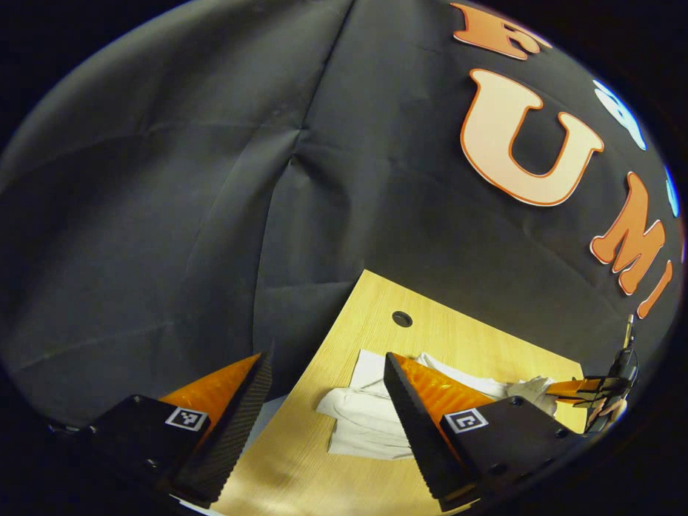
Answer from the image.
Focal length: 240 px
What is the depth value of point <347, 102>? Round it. approx. 15 in
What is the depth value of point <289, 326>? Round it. approx. 27 in
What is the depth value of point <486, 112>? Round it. approx. 13 in
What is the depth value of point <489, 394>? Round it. approx. 17 in
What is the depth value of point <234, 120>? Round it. approx. 12 in
